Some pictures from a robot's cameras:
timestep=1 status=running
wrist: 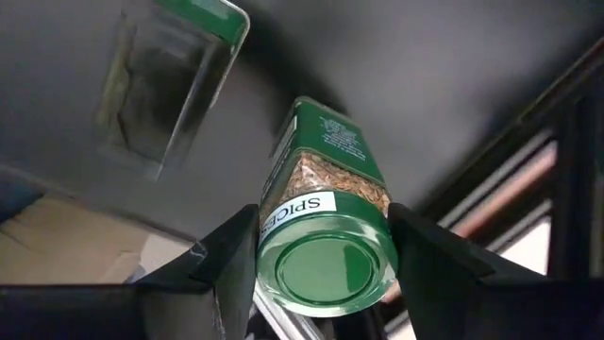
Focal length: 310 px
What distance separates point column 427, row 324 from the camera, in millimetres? Approximately 77 mm.
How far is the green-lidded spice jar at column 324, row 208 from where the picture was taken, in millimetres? Approximately 87 mm.
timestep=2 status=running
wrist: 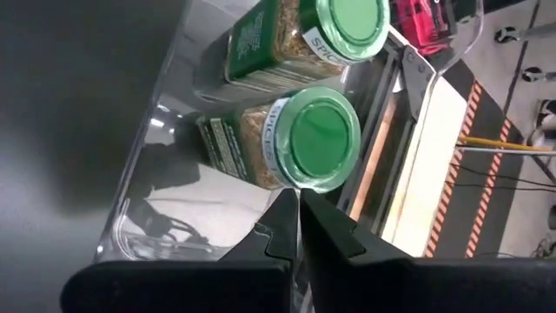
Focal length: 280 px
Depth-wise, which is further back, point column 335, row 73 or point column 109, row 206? Point column 109, row 206.
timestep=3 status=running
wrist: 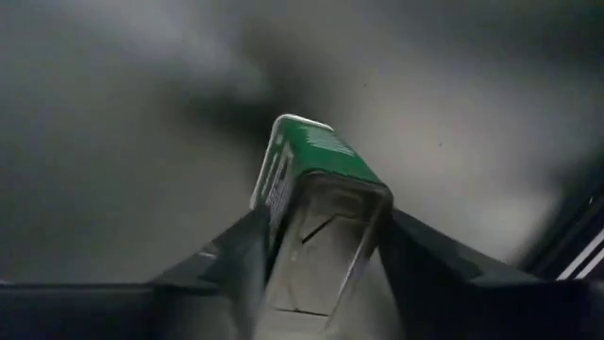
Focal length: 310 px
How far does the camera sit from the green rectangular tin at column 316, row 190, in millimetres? Approximately 83 mm.
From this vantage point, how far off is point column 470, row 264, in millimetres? Approximately 64 mm.
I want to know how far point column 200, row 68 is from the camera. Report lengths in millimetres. Approximately 147 mm.
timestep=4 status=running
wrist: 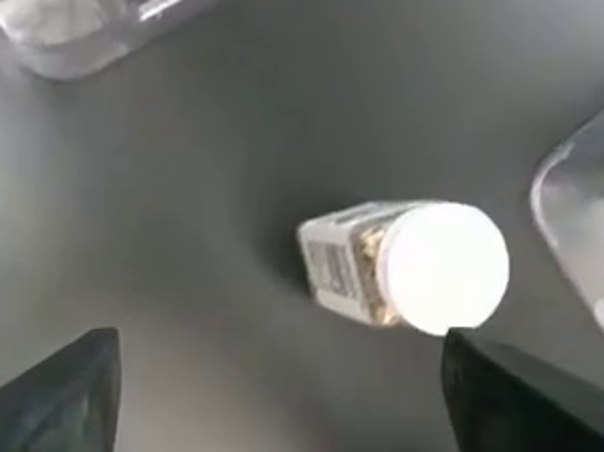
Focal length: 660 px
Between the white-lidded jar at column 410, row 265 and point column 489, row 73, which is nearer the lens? The white-lidded jar at column 410, row 265.
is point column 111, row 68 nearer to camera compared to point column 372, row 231 Nope.
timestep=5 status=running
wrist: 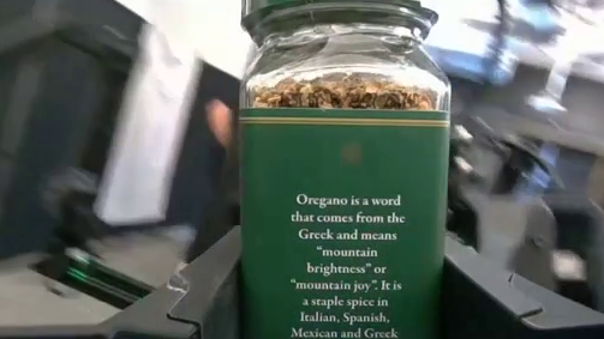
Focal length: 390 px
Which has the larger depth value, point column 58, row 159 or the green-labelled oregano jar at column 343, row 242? Point column 58, row 159.
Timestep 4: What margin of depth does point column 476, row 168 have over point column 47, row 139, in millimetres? Approximately 62 mm.
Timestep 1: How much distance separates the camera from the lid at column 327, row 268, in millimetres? Approximately 92 mm.
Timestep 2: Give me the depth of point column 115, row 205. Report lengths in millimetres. Approximately 182 mm.
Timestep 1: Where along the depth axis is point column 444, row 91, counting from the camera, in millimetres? Approximately 186 mm.
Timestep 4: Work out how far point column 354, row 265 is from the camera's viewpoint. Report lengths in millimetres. Approximately 256 mm.
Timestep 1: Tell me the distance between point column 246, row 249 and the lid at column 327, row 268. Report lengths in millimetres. Approximately 27 mm.
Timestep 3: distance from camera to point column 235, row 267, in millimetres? Approximately 64 mm.
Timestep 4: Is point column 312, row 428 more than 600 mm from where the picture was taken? Nope.
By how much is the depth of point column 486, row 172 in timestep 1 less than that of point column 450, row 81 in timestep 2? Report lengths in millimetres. 1564 mm.
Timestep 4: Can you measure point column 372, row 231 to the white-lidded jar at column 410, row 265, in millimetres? Approximately 23 mm.
